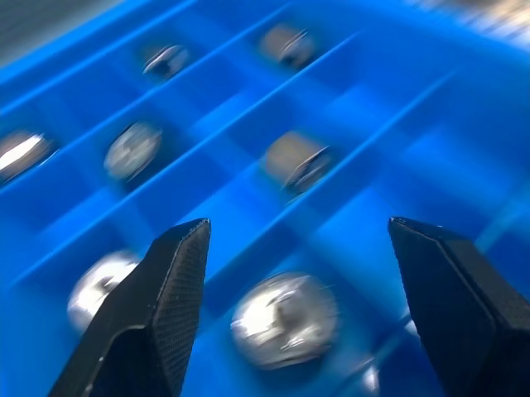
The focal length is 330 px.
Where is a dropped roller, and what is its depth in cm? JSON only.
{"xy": [284, 318], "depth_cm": 11.5}
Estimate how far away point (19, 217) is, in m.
0.159
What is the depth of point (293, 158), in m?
0.143
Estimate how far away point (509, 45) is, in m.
0.128
